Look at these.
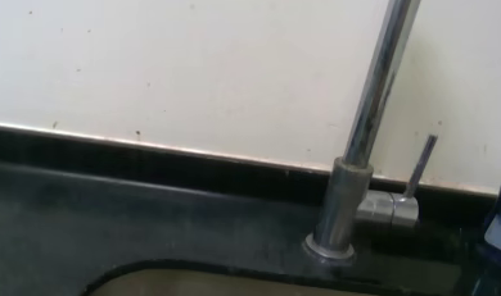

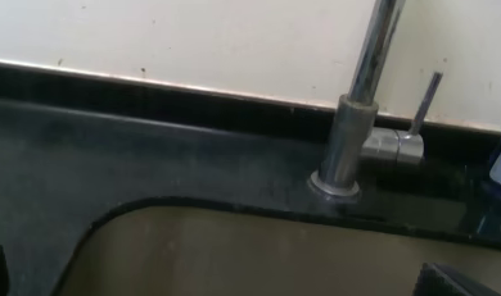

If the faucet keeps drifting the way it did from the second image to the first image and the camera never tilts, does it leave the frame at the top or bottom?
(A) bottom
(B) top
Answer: (A)
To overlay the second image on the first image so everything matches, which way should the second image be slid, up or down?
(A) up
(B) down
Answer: (B)
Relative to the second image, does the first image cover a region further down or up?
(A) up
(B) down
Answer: (A)
